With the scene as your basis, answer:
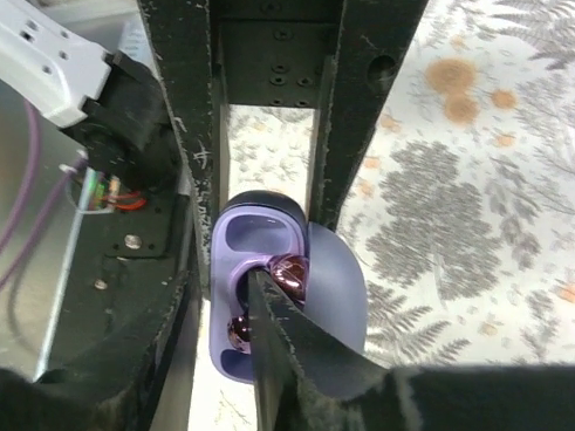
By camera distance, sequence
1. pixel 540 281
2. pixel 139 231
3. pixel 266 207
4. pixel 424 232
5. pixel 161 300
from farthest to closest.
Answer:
pixel 139 231
pixel 424 232
pixel 540 281
pixel 266 207
pixel 161 300

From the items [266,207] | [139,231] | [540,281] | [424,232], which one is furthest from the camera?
[139,231]

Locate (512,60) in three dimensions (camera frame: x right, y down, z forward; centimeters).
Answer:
(21.5, -15.0, 52.0)

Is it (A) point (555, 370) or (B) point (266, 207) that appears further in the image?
(B) point (266, 207)

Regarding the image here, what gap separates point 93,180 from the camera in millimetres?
550

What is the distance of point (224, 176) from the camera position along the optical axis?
0.164 metres

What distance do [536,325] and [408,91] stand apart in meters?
0.248

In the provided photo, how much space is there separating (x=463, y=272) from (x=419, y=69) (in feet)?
0.713

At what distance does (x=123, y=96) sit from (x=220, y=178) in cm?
30.0

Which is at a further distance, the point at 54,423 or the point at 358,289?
the point at 358,289

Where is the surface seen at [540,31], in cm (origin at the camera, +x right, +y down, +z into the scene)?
(24.5, -18.1, 52.8)

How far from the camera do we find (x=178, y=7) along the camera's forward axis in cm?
12.7

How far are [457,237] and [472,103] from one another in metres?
0.139

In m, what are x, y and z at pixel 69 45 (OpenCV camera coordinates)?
(-0.173, -0.136, 0.384)

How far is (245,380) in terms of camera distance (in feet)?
0.535

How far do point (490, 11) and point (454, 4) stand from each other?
0.119 ft

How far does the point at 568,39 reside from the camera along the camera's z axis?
0.519 meters

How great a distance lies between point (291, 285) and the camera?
12.9 centimetres

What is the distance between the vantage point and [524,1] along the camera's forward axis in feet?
1.796

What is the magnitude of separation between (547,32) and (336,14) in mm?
470

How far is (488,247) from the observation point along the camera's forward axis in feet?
1.464

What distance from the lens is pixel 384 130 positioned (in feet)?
1.681

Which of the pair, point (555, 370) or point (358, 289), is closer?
point (555, 370)
